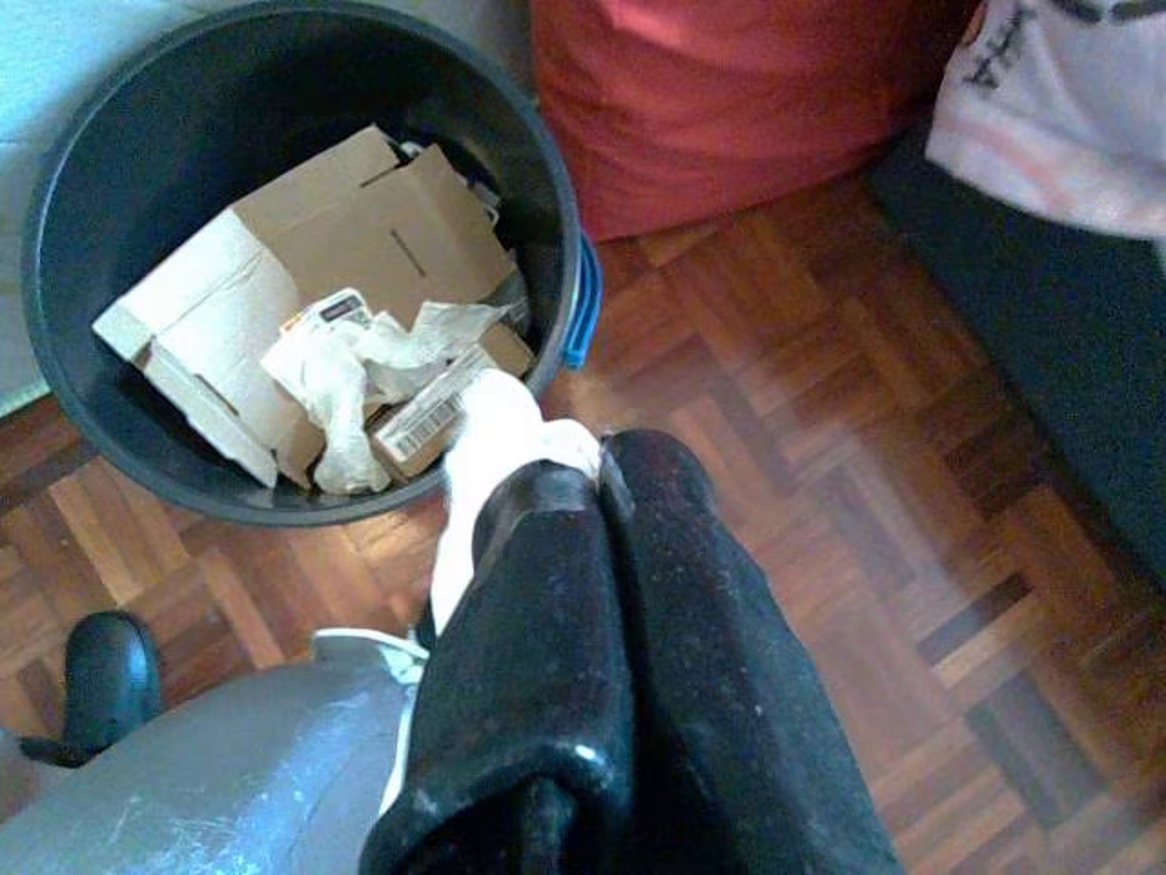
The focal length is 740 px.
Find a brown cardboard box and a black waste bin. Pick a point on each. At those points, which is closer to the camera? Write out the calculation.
Brown cardboard box: pixel (374, 226), depth: about 51.5 cm
Black waste bin: pixel (257, 86), depth: about 46.2 cm
Comparison: 46.2 < 51.5
Answer: black waste bin
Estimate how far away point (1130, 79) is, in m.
0.381
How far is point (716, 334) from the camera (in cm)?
70.4
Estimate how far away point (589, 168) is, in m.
0.607
